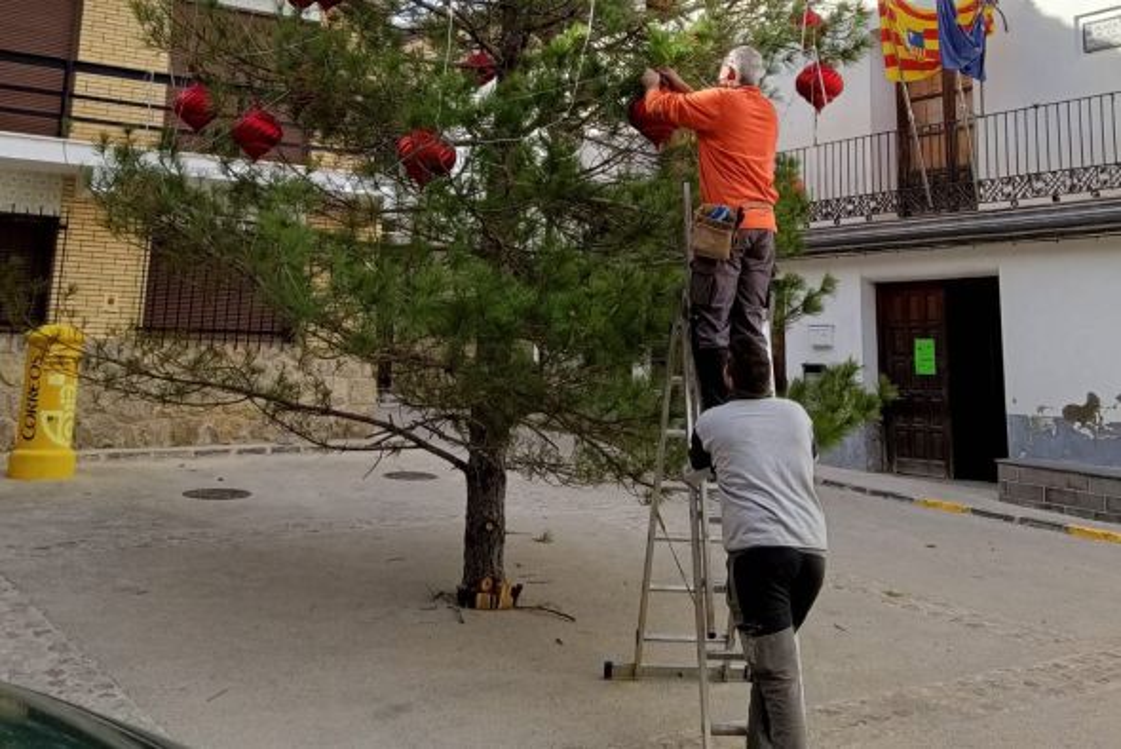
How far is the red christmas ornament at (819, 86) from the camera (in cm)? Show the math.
Opposite edges: (802, 68), (835, 98)
True size ≈ 25.0 cm
Apparent size = √((835 - 802)² + (98 - 68)²) = 45 px
Focal length ≈ 820 px
Depth = focal length · true size / apparent size = 820 · 25.0 / 45 = 455.6 cm
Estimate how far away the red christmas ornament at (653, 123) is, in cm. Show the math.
Opposite edges: (630, 103), (669, 142)
True size ≈ 26.8 cm
Apparent size = √((669 - 630)² + (142 - 103)²) = 55 px
Depth = focal length · true size / apparent size = 820 · 26.8 / 55 = 399.6 cm
